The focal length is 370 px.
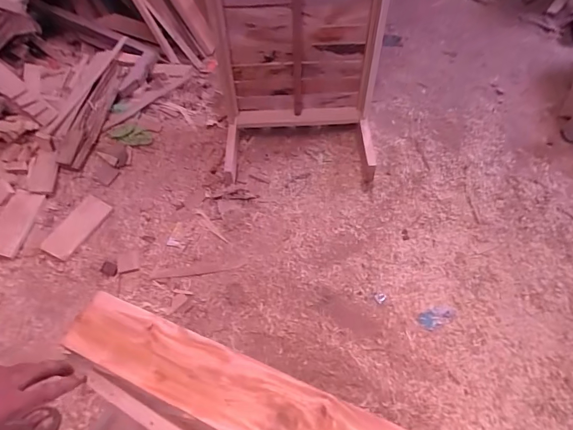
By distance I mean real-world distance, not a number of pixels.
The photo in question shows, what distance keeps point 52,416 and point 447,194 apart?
5.026ft

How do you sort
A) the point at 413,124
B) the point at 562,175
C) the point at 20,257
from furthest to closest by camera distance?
the point at 413,124 > the point at 562,175 > the point at 20,257

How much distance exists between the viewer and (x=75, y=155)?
147.1 cm

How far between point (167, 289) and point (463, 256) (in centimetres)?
105.2

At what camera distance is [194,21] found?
5.667ft

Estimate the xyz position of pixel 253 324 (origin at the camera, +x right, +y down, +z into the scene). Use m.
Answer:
(-0.107, 0.359, 1.231)

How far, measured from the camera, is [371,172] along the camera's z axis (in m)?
1.556

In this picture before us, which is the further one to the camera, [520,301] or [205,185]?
[205,185]

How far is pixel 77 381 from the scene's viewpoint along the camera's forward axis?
515 millimetres

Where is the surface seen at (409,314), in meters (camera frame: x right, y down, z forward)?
(0.402, 0.323, 1.220)

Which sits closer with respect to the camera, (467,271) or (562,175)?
(467,271)

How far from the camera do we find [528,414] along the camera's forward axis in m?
0.997

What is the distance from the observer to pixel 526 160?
157.0 cm

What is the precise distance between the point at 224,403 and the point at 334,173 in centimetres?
127.7

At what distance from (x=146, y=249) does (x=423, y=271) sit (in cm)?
101.0

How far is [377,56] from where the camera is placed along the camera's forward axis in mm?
1531

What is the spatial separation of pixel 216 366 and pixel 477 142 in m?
1.578

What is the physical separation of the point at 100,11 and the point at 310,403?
2016mm

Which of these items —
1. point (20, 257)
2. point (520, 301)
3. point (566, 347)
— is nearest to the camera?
point (566, 347)

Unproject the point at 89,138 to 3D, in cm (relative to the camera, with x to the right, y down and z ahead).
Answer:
(-80.1, -31.2, 151.8)

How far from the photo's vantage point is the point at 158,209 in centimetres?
149.8

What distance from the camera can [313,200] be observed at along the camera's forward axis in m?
1.556

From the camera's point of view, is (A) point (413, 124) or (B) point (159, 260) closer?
(B) point (159, 260)
